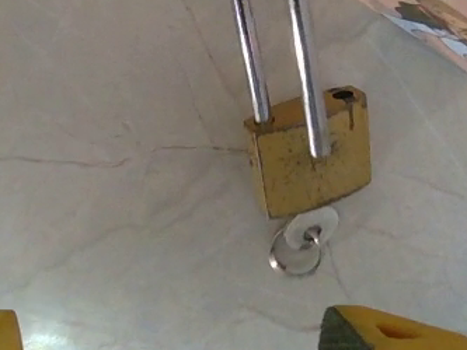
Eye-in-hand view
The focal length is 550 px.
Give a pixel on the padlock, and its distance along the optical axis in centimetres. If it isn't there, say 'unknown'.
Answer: (310, 161), 13.3 cm
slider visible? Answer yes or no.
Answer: No
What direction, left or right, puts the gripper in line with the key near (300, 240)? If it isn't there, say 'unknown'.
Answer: Right
